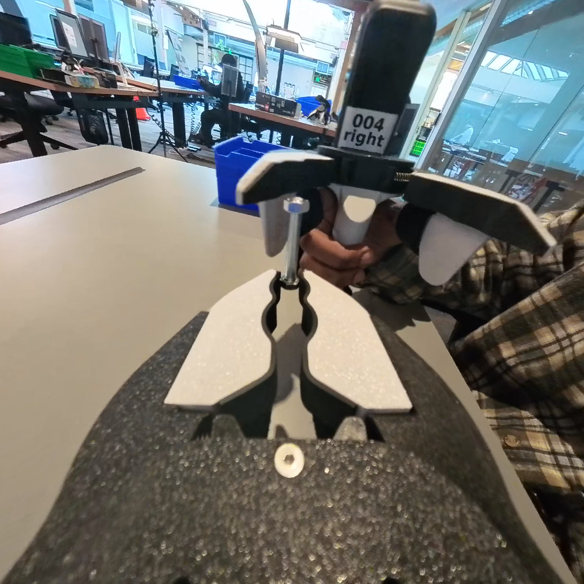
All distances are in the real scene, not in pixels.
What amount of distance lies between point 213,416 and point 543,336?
34.1cm

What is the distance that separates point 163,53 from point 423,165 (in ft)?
17.293

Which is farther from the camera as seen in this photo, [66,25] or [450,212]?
[66,25]

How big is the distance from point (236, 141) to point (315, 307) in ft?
2.020

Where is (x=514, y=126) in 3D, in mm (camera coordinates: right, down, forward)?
(2481, -1848, 2729)

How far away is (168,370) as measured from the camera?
0.234ft

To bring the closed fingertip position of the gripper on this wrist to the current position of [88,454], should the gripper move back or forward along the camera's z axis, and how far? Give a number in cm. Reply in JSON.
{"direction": "back", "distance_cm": 9.1}

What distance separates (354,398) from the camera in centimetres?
6.6

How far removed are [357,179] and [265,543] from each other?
187 mm

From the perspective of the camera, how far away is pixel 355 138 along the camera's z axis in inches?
7.83

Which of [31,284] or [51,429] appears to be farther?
[31,284]

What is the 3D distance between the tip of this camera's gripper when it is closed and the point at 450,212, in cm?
9.5

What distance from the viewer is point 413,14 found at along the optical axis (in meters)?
0.143

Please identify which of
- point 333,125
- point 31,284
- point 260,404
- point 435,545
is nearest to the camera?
point 435,545

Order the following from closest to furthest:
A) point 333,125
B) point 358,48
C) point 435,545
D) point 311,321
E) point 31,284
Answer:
point 435,545 < point 311,321 < point 358,48 < point 31,284 < point 333,125

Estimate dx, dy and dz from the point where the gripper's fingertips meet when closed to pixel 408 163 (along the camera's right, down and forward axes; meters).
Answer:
(0.081, -0.078, 0.024)

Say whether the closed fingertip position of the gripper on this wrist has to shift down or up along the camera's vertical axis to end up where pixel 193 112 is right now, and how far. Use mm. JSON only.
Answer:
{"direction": "up", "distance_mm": 3113}

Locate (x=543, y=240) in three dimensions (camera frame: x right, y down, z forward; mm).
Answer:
(101, -21, 99)

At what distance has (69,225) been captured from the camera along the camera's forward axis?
13.46 inches

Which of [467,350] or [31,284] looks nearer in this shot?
[31,284]

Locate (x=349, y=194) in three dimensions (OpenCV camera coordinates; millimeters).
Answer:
(42, -71, 180)

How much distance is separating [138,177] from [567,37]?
406.5cm

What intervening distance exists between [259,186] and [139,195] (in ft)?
1.556

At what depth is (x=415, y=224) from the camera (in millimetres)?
168

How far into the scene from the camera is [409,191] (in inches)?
6.18

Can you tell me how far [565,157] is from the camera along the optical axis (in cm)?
216.5

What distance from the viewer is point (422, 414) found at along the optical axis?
0.205 feet
